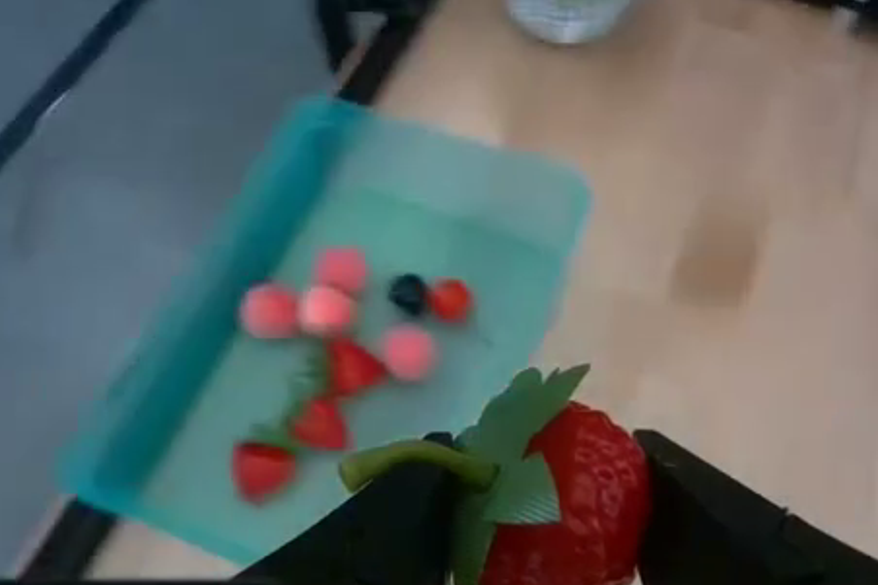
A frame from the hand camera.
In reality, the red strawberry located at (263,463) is 3.0 cm wide.
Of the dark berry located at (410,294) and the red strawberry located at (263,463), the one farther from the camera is the dark berry.
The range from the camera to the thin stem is 9.5 cm.
